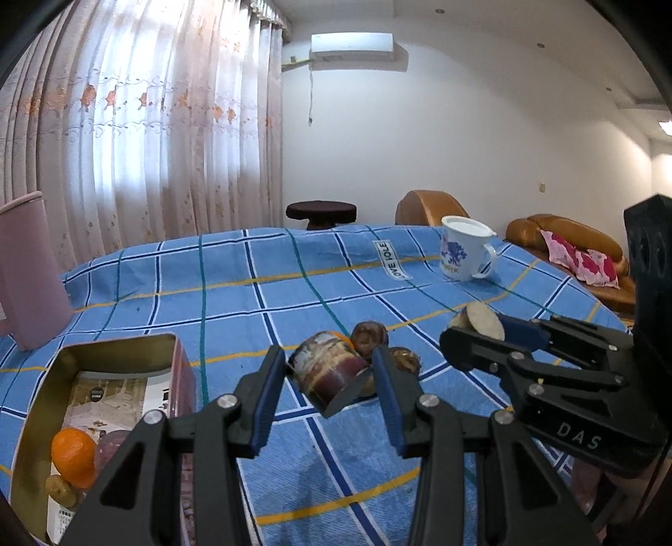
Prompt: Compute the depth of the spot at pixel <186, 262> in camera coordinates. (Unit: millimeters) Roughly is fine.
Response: Roughly 363 mm.

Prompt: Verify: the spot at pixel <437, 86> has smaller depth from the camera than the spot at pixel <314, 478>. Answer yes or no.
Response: no

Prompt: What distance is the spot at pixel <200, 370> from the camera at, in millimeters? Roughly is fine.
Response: Looks like 215 mm.

